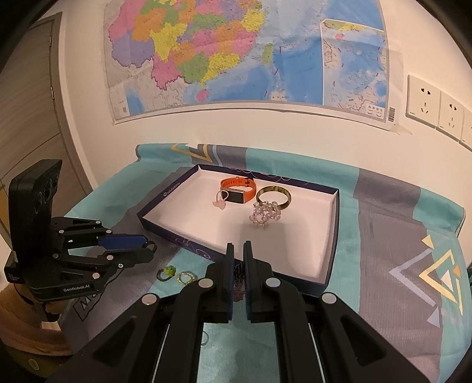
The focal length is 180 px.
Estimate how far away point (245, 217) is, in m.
0.290
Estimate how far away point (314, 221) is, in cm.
26.9
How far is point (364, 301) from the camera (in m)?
0.155
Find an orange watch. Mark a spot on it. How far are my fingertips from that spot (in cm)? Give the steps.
Where the fingertips would meet: at (238, 253), depth ≈ 12.9 cm
Orange watch: at (236, 196), depth ≈ 31.1 cm
Ahead = object depth - fingertip depth = 31.1 - 12.9 = 18.2 cm
Right of the fingertips ≈ -0.2 cm
Down from the fingertips ≈ -5.0 cm
Total distance = sqrt(ahead^2 + right^2 + down^2) = sqrt(18.2^2 + (-0.2)^2 + (-5.0)^2) = 18.9 cm
